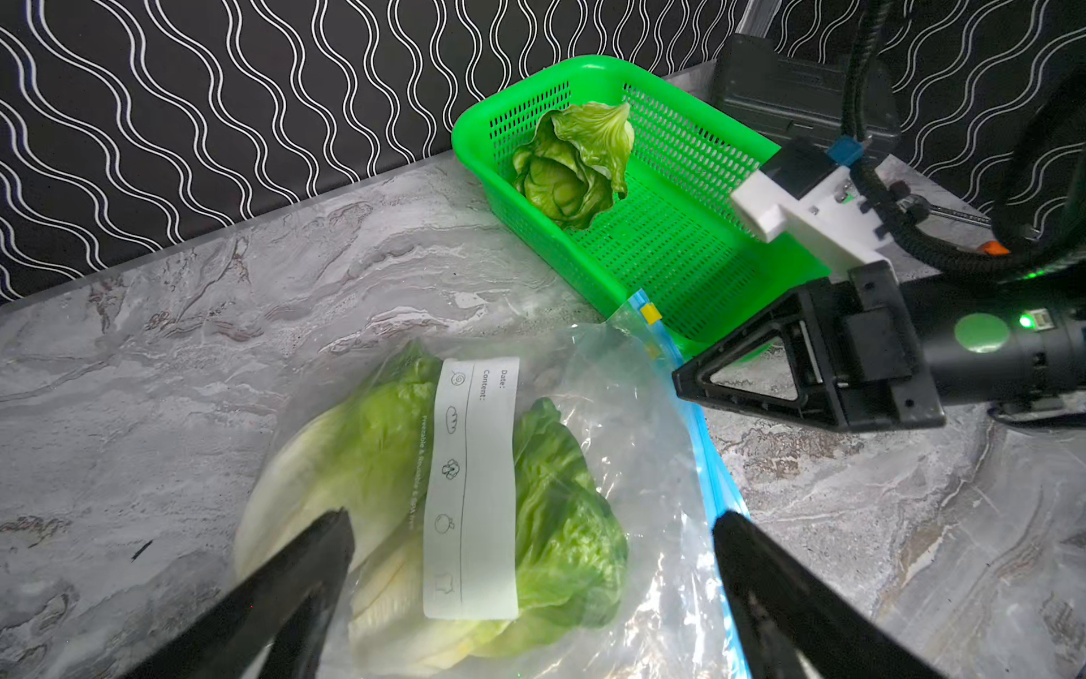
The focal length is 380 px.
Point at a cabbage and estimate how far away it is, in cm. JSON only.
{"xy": [570, 163], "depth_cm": 39.1}
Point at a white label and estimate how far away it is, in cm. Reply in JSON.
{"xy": [484, 422], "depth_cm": 23.5}
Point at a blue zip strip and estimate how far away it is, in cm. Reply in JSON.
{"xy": [722, 496], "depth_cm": 25.2}
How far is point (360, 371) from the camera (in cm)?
37.3
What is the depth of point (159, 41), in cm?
34.9
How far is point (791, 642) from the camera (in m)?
0.07
